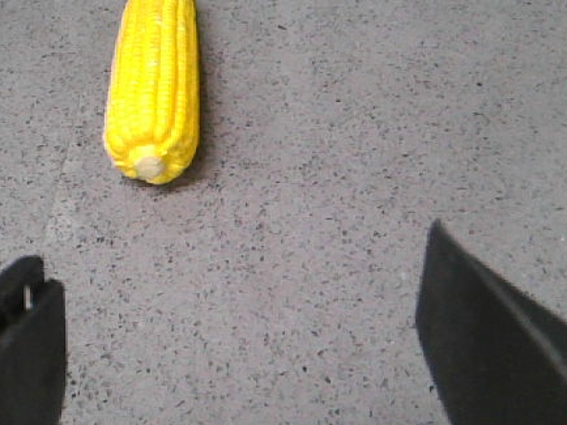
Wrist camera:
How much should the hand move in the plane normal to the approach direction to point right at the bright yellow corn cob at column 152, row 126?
left by 4.0 cm / down by 4.1 cm
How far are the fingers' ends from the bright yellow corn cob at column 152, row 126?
20.3 cm
